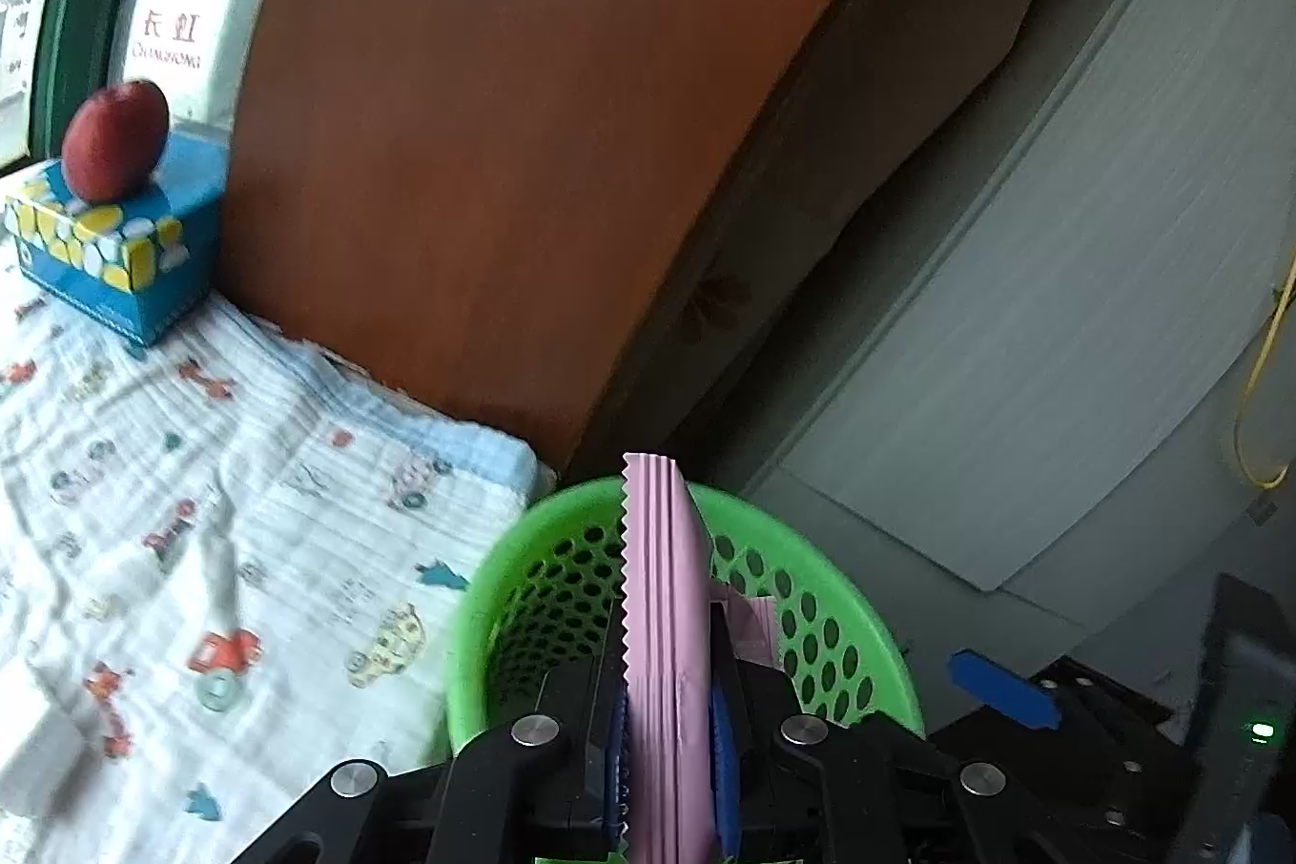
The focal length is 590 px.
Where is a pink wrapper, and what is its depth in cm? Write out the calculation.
Pixel: (671, 683)
Edge pixels: (626, 683), (711, 682)
Size in the image = √((711 − 626)² + (683 − 682)²) = 85 px
True size ≈ 1.4 cm
Distance from the camera = focal length × true size ÷ size in the image = 590 × 1.4 ÷ 85 = 9.7 cm
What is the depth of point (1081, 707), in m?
0.189
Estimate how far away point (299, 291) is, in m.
0.323
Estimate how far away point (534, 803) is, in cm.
6.8
